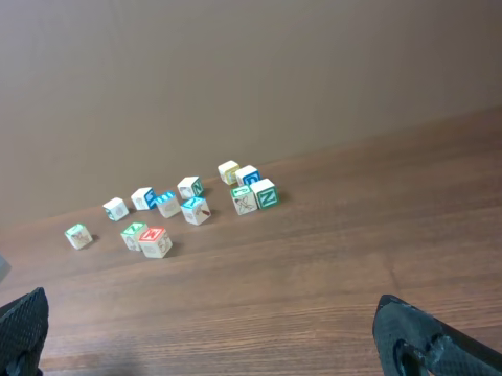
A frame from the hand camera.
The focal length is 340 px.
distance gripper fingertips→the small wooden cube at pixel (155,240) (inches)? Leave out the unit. 14.5
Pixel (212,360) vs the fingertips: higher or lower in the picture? lower
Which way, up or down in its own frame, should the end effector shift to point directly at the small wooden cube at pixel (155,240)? down
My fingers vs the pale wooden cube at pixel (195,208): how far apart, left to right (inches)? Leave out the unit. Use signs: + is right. -1.0
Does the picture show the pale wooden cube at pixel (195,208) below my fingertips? no
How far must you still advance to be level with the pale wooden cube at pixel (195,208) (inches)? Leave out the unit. 14.5
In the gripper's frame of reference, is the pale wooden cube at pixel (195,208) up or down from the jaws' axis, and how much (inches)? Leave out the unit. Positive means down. 6.5
